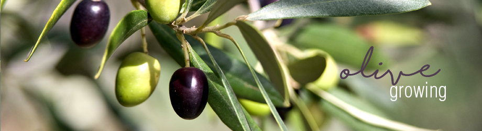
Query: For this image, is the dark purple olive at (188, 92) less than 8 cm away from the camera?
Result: no
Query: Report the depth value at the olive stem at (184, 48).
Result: 13.1 cm
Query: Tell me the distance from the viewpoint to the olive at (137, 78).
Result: 14.0 cm
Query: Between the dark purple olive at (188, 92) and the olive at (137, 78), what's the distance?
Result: 2.7 cm
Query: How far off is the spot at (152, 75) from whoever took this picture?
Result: 14.4 cm
